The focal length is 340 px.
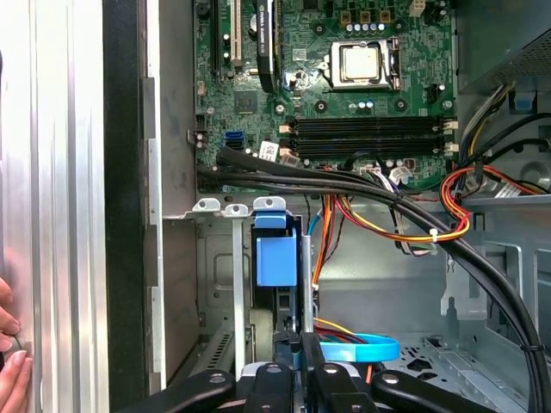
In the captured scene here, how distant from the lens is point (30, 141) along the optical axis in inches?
13.76

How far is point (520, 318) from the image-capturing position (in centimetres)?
20.4

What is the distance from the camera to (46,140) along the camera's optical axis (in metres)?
0.349

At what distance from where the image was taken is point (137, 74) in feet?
0.555

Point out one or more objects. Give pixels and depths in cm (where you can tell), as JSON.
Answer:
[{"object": "motherboard", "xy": [344, 86], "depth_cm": 31.8}, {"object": "cage", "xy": [233, 285]}]

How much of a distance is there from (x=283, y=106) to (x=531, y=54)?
0.196 metres

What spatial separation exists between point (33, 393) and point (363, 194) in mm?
383

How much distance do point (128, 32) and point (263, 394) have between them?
0.174 m

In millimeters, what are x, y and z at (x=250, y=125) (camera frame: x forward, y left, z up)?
(324, 24, 81)

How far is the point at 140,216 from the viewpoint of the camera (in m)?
0.169

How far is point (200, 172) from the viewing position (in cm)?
29.9

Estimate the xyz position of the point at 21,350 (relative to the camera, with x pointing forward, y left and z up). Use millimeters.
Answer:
(348, 262, -145)

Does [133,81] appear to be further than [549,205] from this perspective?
No

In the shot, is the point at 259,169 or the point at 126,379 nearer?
the point at 126,379

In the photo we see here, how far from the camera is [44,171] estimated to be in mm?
349

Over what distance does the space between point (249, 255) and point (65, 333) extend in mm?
278

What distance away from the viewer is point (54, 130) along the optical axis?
34.9cm

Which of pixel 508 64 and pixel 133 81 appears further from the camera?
pixel 508 64
